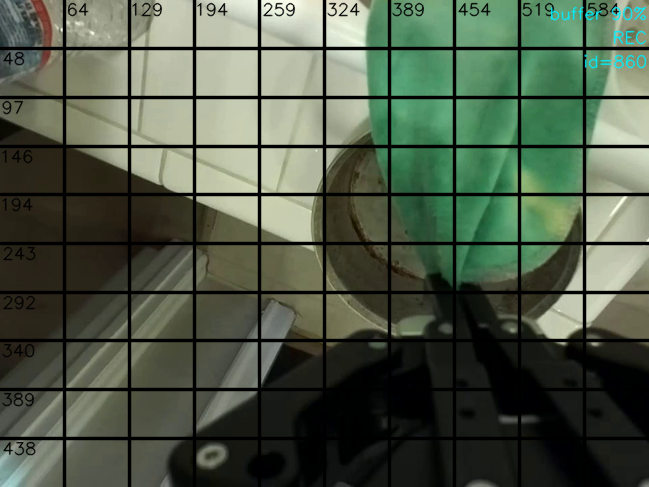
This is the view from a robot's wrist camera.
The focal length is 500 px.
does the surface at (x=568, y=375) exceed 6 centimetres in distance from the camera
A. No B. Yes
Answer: B. Yes
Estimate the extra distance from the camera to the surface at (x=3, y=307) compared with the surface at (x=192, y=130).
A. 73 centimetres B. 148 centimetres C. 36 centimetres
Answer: B. 148 centimetres
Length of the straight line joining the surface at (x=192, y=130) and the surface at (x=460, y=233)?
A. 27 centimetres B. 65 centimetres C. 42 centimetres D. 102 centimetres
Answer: A. 27 centimetres
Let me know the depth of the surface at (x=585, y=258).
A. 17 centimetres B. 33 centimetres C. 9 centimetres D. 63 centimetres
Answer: B. 33 centimetres
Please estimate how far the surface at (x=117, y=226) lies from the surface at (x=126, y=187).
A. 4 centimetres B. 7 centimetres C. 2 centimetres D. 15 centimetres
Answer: D. 15 centimetres
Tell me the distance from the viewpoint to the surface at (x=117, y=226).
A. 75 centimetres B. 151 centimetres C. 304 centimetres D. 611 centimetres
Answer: B. 151 centimetres
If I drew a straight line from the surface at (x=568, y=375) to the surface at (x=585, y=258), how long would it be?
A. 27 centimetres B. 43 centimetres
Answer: A. 27 centimetres
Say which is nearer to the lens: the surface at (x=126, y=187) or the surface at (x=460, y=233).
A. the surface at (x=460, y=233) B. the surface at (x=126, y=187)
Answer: A. the surface at (x=460, y=233)
